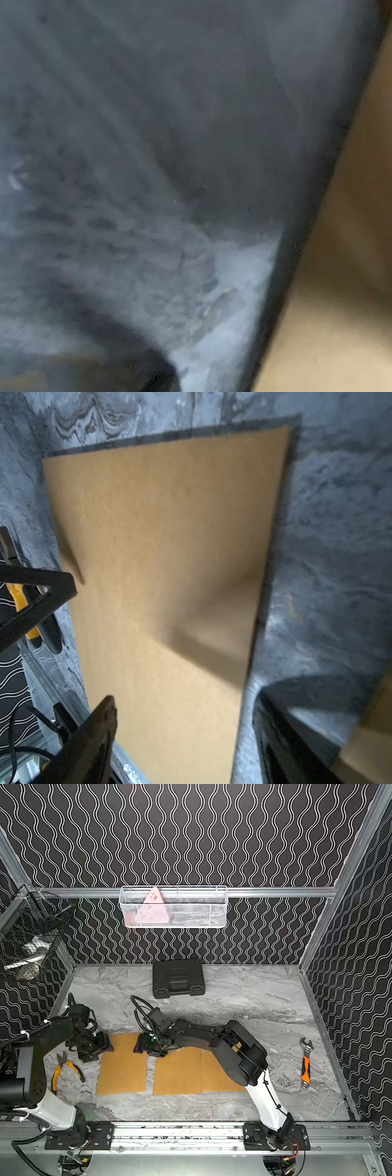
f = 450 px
The range from the camera to the spot at pixel (163, 332) is 3.9 in.
The distance between the camera and the spot at pixel (160, 368) comes out to 4.1 in.
Given the spot at pixel (249, 56) and the spot at pixel (257, 382), the farther one from the lens is the spot at pixel (257, 382).
Along the camera's viewing axis, the spot at pixel (46, 294) is 3.7 in out.
The actual distance between the spot at pixel (46, 294) and the spot at pixel (257, 382) is close to 1.8 in.
The spot at pixel (363, 273) is at a depth of 3.4 in.
The 3D distance between the spot at pixel (358, 40) and the spot at pixel (249, 56) comes to 0.7 in.
